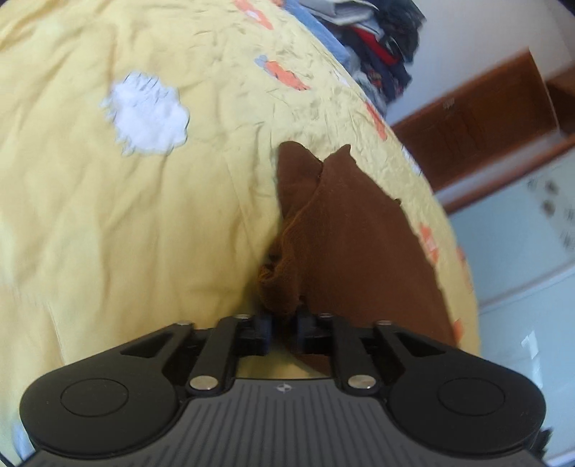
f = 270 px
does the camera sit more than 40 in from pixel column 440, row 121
Yes.
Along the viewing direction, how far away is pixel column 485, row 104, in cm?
173.2 cm.
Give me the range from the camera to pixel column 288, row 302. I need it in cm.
13.8 cm.
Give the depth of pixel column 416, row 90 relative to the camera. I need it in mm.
1926 mm.
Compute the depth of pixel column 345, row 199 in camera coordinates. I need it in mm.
262 mm.
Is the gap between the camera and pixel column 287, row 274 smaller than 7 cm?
No.
